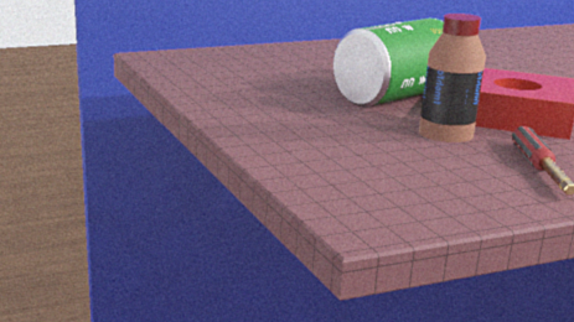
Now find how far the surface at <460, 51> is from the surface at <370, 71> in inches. 4.3 in
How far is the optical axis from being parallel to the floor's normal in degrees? 70 degrees
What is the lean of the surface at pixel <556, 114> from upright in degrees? 0 degrees
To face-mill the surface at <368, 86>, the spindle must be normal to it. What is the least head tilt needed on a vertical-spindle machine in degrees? 90 degrees
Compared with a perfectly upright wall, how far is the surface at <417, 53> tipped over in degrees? 25 degrees
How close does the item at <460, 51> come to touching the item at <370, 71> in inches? 1.7 in
